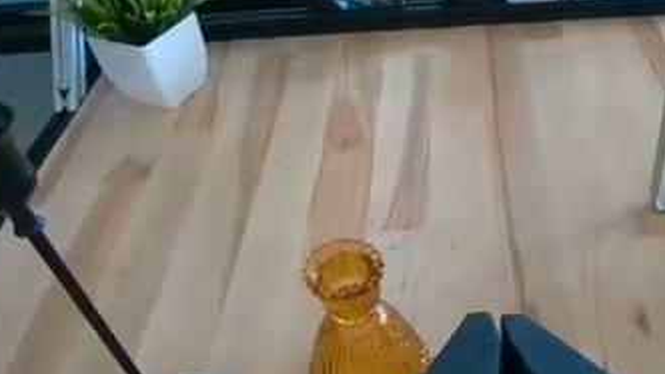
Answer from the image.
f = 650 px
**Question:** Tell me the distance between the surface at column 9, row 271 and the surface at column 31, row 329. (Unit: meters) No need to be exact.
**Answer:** roughly 0.06 m

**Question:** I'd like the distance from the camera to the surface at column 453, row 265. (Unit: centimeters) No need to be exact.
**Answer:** roughly 42 cm

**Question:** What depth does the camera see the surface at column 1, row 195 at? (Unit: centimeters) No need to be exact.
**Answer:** roughly 24 cm

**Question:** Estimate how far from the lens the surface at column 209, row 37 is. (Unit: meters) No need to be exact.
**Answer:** roughly 0.70 m

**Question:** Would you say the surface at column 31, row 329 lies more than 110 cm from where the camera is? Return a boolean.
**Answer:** false

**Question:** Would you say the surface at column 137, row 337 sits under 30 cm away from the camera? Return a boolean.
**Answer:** false

